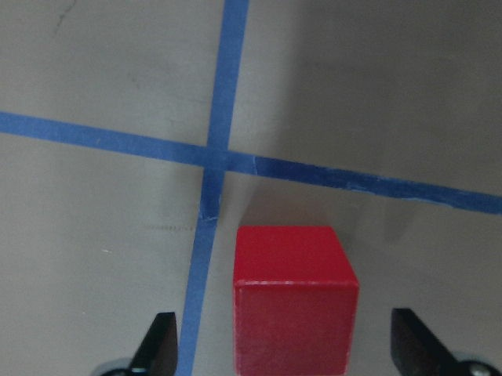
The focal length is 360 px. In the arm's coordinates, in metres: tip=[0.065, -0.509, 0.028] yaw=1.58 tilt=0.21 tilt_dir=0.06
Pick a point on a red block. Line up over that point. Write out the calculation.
Red block: at (296, 286)
Going straight down, the gripper lands at: (281, 319)
Gap right in the picture ≈ 0.005 m
Gap up in the picture ≈ 0.024 m
Picture right, in the arm's axes = (cos(yaw), sin(yaw)) = (cos(1.58), sin(1.58)) = (-0.009, 1.000)
Picture up, in the arm's axes = (-sin(yaw), cos(yaw)) = (-1.000, -0.009)
Move = gap right · picture right + gap up · picture up = 0.005 · (-0.009, 1.000) + 0.024 · (-1.000, -0.009) = (-0.024, 0.005) m
Target = tip + move = (0.065, -0.509) + (-0.024, 0.005) = (0.041, -0.504) m
Length of the move = √((-0.024)² + 0.005²) = 0.025 m
Lined up to begin with (within 0.02 m)? 0.025 ≥ 0.02, so no
